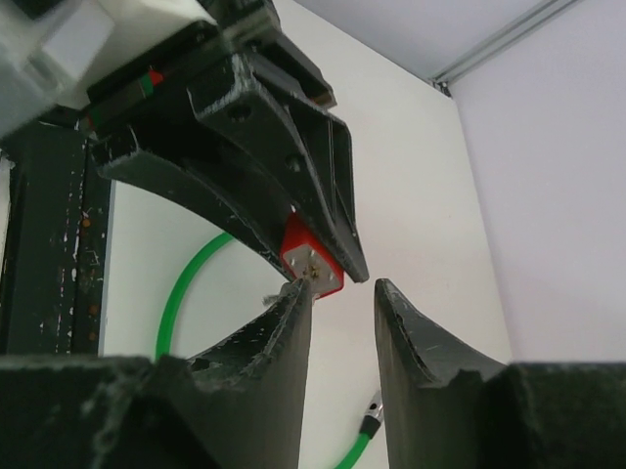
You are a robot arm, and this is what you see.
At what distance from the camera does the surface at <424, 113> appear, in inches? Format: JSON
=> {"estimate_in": 32.7}
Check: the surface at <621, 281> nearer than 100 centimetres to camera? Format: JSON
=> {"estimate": true}
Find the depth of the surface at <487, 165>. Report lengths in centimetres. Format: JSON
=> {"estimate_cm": 87.2}
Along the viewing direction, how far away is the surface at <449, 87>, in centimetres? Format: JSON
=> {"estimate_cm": 97.7}
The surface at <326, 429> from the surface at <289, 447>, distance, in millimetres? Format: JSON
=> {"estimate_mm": 406}
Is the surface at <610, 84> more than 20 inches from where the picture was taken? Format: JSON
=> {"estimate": true}
